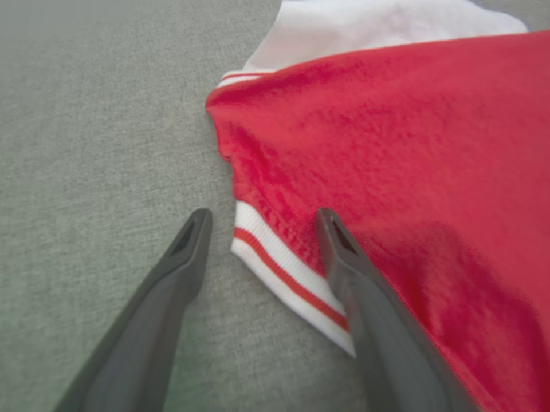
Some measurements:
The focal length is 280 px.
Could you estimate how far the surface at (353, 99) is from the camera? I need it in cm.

11.1 centimeters

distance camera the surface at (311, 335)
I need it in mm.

89 millimeters

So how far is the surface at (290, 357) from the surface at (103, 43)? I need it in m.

0.205 meters

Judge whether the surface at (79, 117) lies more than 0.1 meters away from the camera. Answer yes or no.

Yes

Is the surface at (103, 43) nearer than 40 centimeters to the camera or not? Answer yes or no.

Yes

